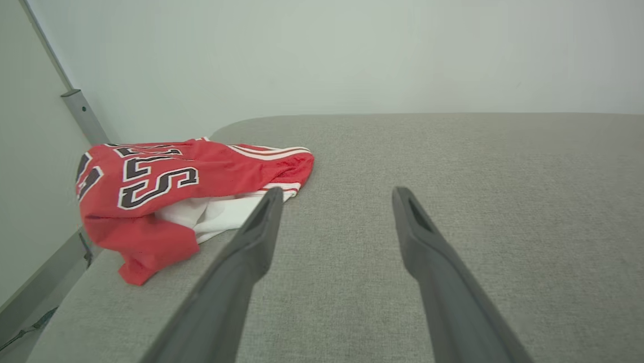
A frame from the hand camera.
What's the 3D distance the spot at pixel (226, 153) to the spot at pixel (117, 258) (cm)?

14.7 cm

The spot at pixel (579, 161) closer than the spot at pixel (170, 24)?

yes

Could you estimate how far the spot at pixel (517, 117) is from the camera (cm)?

41.8 cm

